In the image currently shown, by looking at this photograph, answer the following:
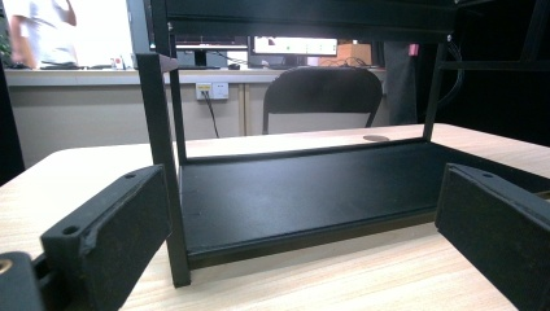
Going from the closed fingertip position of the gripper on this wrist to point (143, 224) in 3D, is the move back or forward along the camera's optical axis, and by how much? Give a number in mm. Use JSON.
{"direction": "back", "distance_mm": 38}

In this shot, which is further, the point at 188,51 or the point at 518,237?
the point at 188,51

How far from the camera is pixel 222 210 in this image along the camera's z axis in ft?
0.829

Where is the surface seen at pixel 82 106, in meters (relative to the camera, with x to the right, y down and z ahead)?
(-0.913, -0.234, 1.328)

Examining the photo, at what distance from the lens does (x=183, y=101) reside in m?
1.470

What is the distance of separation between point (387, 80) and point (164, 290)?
165.9cm

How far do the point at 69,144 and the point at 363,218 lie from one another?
155.2 cm

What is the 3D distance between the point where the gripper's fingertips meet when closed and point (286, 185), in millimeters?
190

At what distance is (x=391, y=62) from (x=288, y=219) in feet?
5.114

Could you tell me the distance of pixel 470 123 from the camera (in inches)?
54.99

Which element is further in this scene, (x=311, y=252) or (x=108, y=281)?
(x=311, y=252)

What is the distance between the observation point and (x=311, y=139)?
0.516m

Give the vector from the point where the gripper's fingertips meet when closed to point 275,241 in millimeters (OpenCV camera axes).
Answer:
(-9, 57, 97)

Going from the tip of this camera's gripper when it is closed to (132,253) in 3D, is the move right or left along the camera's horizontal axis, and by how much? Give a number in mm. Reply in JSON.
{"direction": "left", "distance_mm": 45}

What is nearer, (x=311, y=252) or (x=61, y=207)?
(x=311, y=252)

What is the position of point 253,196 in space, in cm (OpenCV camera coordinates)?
(-2.1, 4.0, 28.1)

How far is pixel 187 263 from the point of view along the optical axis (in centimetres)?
18.5

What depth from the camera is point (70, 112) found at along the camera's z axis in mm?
1319

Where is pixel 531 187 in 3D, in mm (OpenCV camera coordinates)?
(276, 34, 302)

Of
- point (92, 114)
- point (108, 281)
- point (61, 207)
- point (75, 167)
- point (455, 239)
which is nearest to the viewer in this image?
point (108, 281)

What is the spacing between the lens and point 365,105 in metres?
1.079

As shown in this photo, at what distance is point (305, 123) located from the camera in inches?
62.26

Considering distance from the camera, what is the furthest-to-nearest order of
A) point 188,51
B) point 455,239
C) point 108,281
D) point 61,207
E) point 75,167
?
point 188,51 → point 75,167 → point 61,207 → point 455,239 → point 108,281

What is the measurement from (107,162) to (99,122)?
3.790ft

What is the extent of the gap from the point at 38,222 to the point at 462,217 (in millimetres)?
331

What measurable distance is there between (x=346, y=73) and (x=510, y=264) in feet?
3.256

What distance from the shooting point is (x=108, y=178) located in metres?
0.354
